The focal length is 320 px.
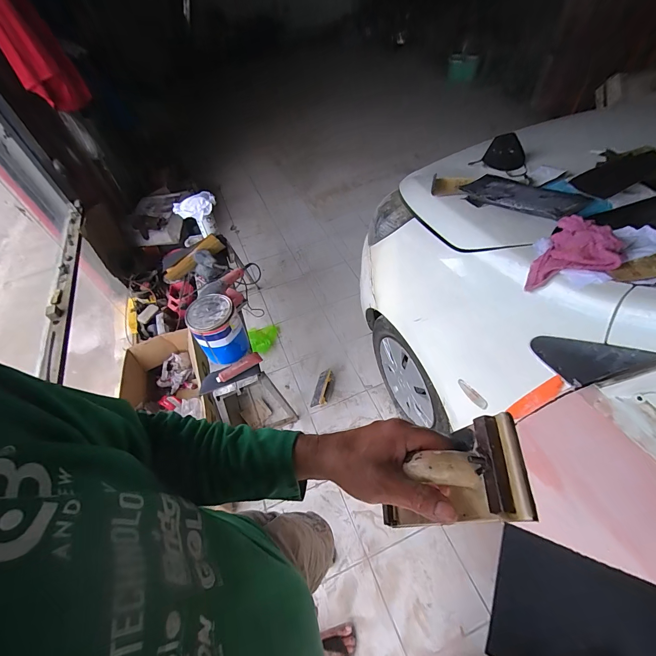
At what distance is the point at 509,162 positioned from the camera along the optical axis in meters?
0.941

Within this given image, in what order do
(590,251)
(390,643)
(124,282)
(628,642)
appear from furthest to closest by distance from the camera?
(124,282) > (390,643) > (590,251) > (628,642)

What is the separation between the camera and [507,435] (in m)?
0.275

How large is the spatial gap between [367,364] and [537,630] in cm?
158.1

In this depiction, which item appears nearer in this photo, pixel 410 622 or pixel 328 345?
pixel 410 622

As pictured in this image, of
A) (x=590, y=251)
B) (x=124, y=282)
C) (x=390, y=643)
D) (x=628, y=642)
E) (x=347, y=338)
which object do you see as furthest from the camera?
(x=124, y=282)

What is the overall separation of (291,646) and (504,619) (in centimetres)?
20.2

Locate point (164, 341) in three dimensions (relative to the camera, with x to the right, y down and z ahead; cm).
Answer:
(-90.9, 7.4, 179.3)

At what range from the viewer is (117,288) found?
2269mm

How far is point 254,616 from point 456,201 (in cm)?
94.4

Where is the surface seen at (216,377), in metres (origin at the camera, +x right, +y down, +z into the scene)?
(-0.427, 0.188, 1.236)

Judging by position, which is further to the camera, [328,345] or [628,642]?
[328,345]

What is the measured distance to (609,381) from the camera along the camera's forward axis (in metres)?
0.542

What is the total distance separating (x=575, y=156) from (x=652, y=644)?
3.561ft

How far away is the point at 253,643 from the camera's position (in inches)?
11.20

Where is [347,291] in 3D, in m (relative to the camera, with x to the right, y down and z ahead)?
(0.131, -0.241, 2.128)

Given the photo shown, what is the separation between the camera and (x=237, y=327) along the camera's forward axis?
3.962 feet

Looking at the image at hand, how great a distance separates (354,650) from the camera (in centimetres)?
108.1

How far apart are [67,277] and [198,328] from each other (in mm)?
988

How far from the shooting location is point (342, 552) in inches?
49.82

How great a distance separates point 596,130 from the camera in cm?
92.8

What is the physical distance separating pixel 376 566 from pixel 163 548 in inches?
52.57

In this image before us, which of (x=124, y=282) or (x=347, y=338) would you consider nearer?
(x=347, y=338)
